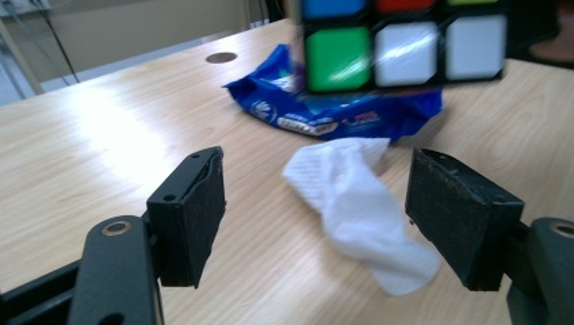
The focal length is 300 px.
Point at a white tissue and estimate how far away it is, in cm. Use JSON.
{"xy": [328, 172], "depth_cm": 18.7}
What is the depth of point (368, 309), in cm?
15.5
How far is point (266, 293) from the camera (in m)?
0.16
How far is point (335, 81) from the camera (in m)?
0.09
